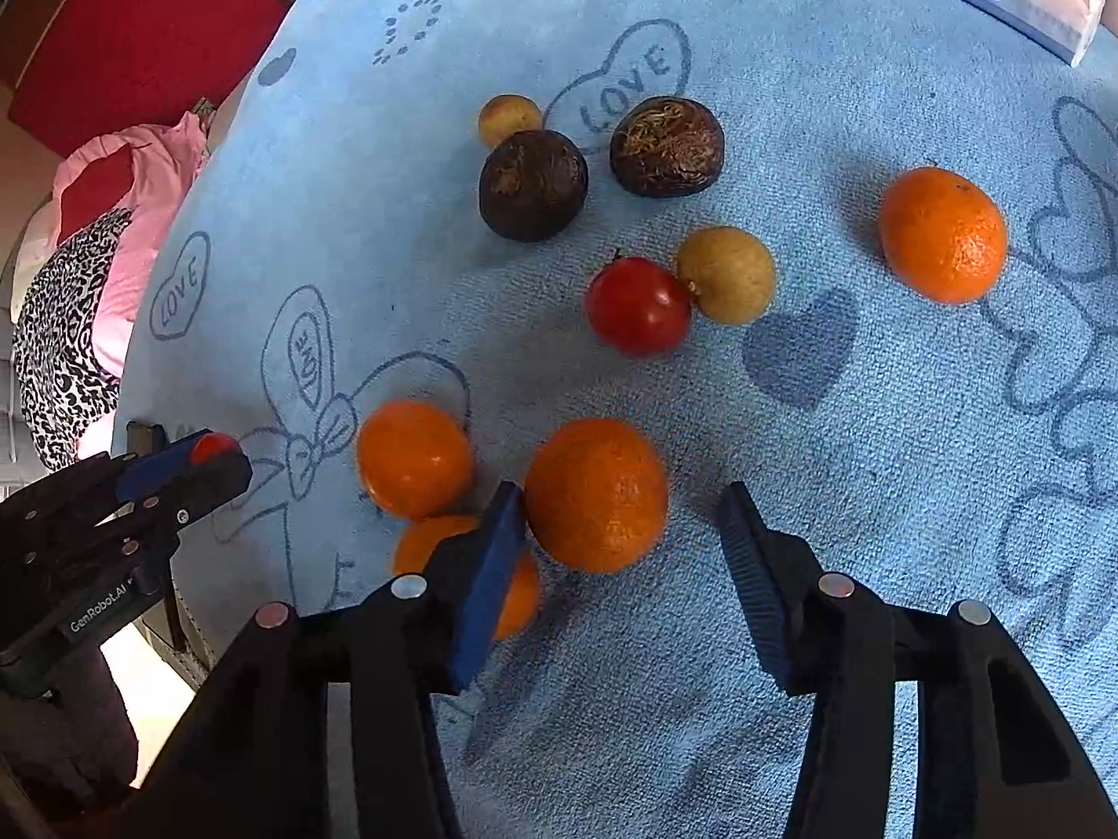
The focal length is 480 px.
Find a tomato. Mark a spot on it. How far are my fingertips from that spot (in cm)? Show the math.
Where the fingertips would meet: at (621, 507), depth: about 12.9 cm
Tomato: at (639, 308), depth: about 12.4 cm
Ahead = object depth - fingertip depth = 12.4 - 12.9 = -0.5 cm
Right of the fingertips: about 0.4 cm
Down from the fingertips: about -5.4 cm
Distance = sqrt(ahead^2 + right^2 + down^2) = sqrt((-0.5)^2 + 0.4^2 + (-5.4)^2) = 5.4 cm
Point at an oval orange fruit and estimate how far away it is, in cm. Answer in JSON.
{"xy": [412, 453], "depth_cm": 13.3}
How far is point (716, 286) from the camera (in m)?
0.121
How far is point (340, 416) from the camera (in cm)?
17.7
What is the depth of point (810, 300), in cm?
13.2
